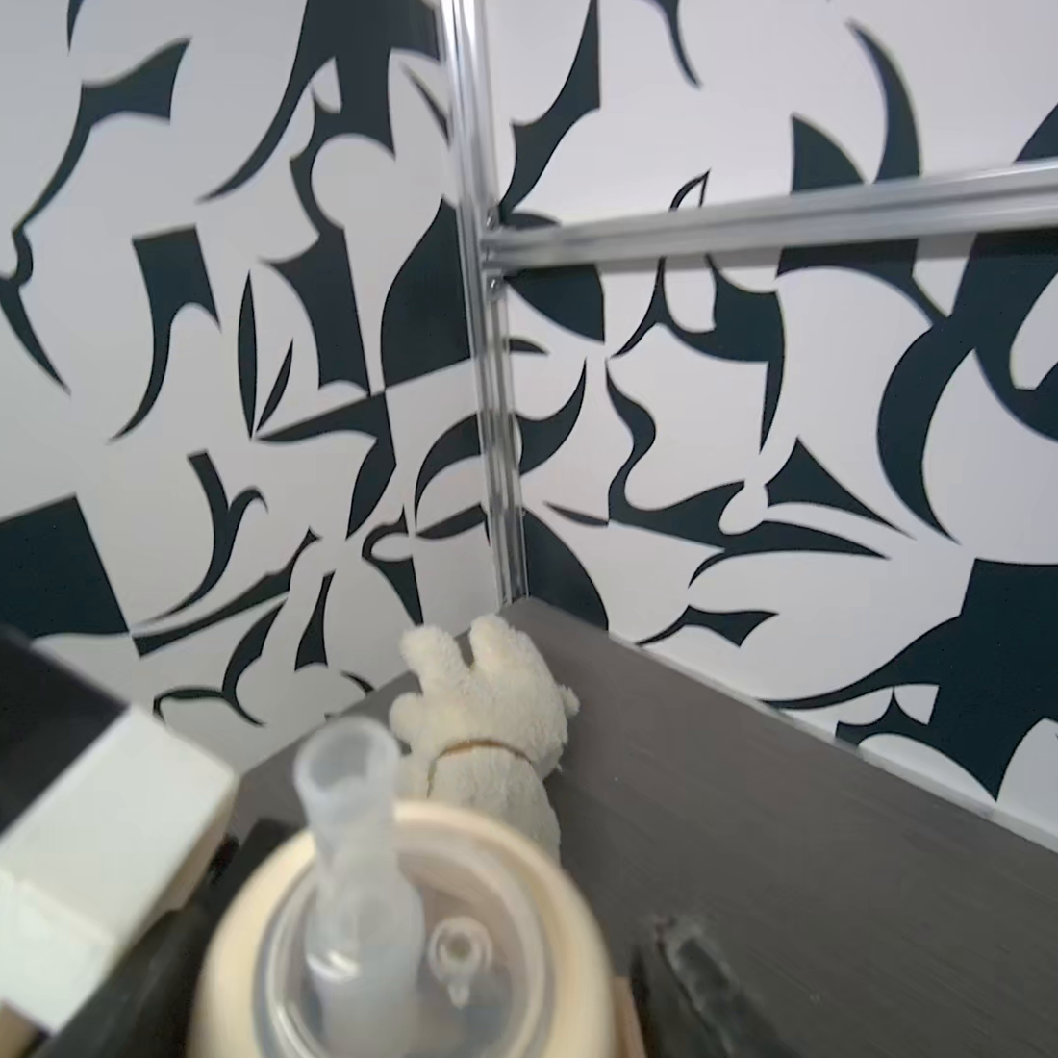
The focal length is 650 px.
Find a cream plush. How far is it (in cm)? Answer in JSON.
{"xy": [480, 726], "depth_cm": 52.2}
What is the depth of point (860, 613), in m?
0.554
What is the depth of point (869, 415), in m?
0.497
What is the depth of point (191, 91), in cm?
52.7
